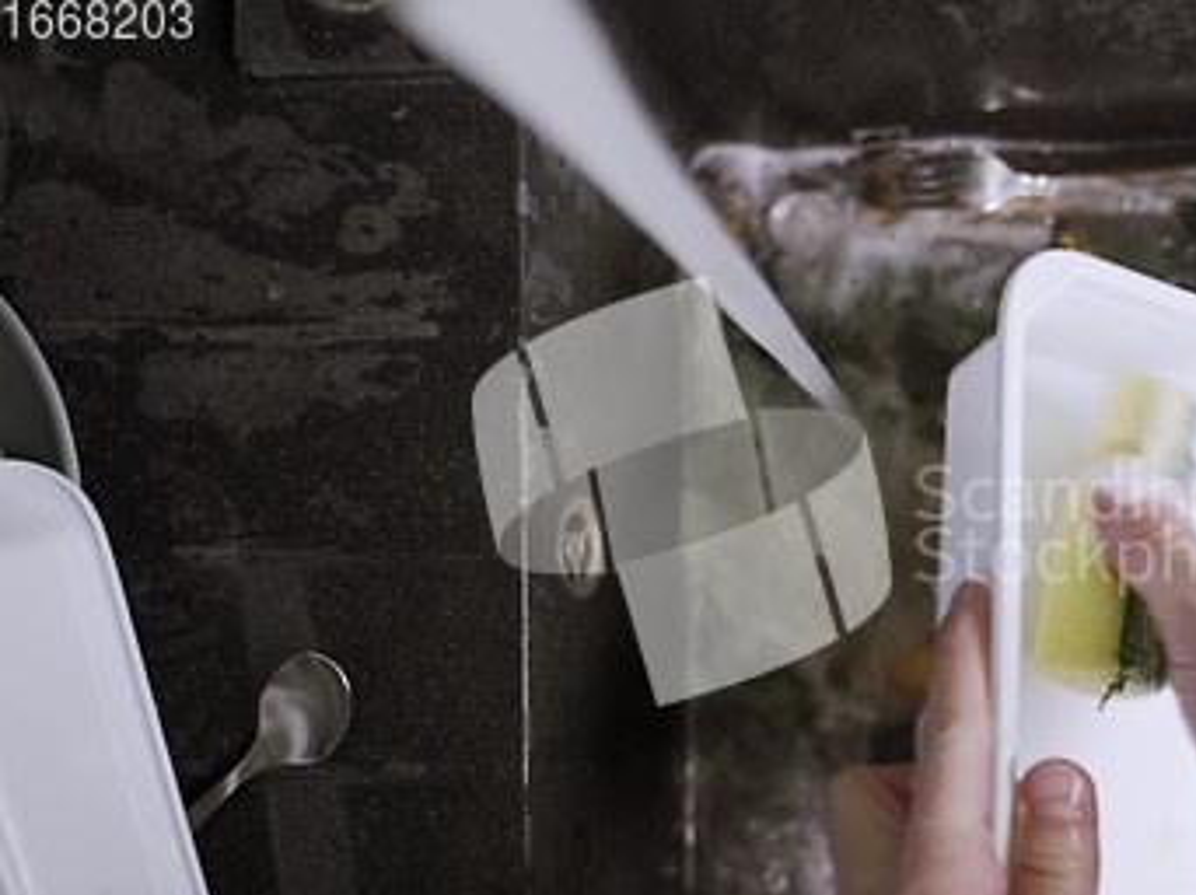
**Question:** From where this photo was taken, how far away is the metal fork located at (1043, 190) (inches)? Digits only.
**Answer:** 32.4

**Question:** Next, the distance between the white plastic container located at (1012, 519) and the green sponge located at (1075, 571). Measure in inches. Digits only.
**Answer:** 1.5

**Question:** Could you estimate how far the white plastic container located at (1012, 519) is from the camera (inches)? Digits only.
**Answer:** 26.6

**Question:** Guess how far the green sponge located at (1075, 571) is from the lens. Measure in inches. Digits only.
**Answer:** 27.7

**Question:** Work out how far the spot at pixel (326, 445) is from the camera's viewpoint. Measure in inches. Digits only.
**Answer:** 27.5

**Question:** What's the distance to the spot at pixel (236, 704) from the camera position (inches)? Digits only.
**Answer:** 27.6

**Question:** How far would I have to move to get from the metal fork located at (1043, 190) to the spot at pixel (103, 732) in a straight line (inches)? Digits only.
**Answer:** 15.6

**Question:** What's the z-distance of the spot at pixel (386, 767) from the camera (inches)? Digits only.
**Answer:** 27.5

